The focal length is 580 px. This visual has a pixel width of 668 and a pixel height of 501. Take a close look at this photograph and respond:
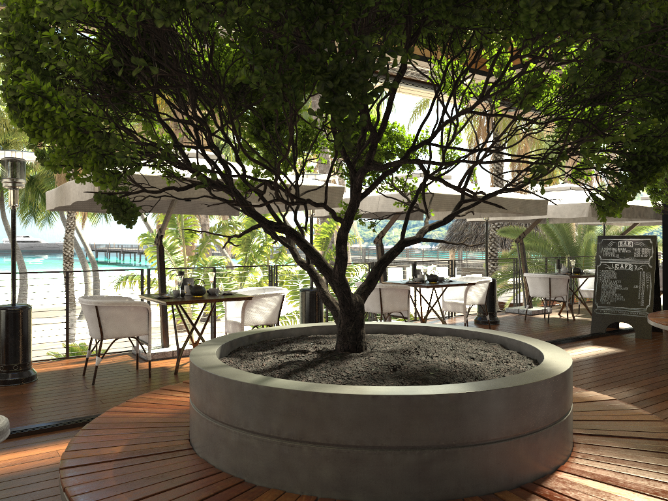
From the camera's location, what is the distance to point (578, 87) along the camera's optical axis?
241 cm

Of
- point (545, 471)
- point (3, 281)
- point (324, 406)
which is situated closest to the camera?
point (324, 406)

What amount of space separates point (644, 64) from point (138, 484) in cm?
231

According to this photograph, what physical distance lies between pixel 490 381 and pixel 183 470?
1.10m

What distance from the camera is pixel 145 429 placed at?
245 centimetres

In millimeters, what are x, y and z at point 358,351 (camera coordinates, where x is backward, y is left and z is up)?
(-2444, -103, -475)

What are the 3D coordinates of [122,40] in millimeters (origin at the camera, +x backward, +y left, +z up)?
(-2407, 878, 829)

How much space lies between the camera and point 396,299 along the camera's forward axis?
7359mm

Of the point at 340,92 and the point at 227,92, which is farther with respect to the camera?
the point at 227,92

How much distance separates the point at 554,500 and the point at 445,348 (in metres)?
0.92

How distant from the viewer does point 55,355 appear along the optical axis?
1005 centimetres

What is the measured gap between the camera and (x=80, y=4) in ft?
4.63

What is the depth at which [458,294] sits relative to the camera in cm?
865

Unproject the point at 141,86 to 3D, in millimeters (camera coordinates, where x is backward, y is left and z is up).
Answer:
(-2966, 988, 785)

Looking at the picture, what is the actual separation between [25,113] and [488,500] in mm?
1838

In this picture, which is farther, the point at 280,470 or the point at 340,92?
the point at 280,470

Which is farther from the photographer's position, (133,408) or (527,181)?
(133,408)

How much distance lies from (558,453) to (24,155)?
548 cm

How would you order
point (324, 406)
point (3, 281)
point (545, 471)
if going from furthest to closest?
point (3, 281) → point (545, 471) → point (324, 406)

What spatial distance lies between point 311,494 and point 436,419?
0.46 meters

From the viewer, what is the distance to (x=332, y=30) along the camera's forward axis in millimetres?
1251

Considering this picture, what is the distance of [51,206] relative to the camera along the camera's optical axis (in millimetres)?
6122

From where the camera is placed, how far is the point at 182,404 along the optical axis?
111 inches
